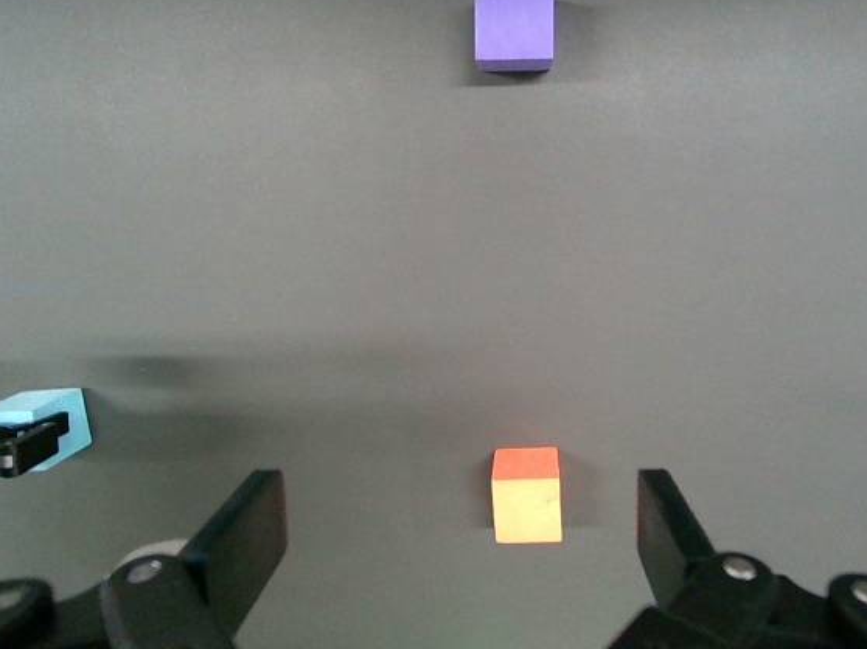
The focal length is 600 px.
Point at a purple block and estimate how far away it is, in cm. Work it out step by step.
Location: (513, 8)
Edge pixels: (476, 24), (553, 24)
Apparent size = 553 − 476 = 77 px
Physical size ≈ 6.0 cm
Distance from the camera = focal length × physical size / apparent size = 600 × 6.0 / 77 = 46.8 cm
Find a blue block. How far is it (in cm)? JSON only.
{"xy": [27, 407], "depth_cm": 55.6}
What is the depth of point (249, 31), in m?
0.530
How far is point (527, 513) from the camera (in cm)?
53.8
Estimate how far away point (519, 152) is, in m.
0.535
